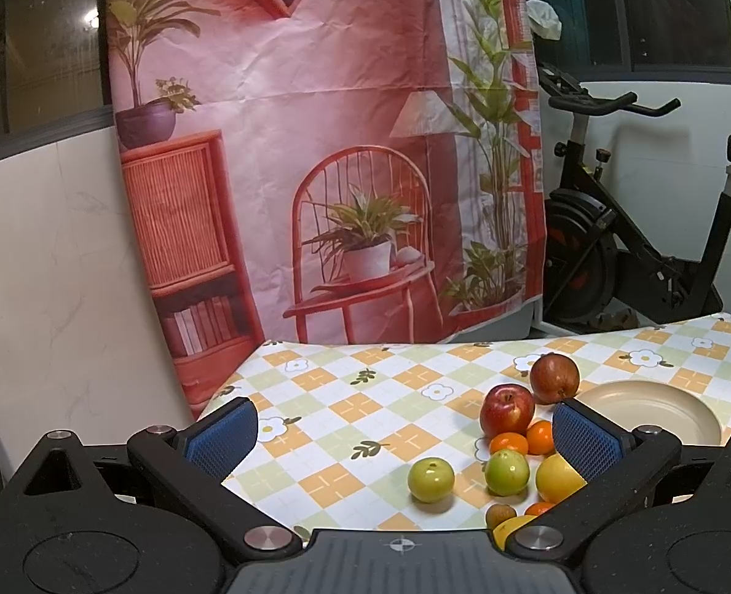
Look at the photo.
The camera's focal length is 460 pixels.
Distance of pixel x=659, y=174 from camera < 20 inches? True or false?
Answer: false
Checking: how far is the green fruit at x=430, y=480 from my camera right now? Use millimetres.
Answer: 415
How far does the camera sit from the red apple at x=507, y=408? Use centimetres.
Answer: 47.6
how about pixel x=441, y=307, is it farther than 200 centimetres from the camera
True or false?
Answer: false
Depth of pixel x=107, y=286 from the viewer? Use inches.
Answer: 42.4
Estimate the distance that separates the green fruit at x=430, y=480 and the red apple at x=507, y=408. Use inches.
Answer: 4.9
